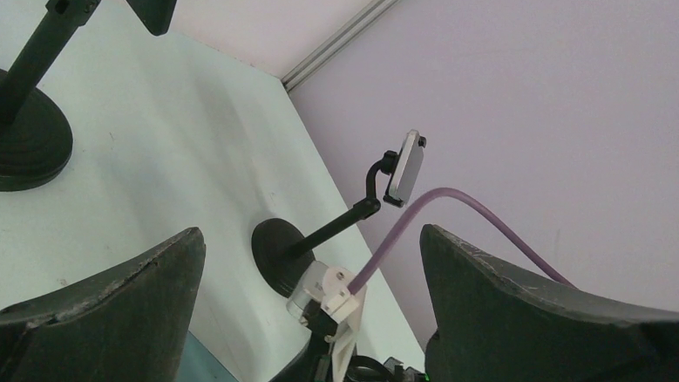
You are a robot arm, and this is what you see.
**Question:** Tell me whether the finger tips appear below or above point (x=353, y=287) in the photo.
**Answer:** The finger tips appear above point (x=353, y=287) in the photo.

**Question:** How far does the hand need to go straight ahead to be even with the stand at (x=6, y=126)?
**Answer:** Close to 13.9 centimetres.

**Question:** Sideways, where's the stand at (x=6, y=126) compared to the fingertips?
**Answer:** 23.6 centimetres to the left or so.

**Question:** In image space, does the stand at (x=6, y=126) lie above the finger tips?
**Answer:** Yes.

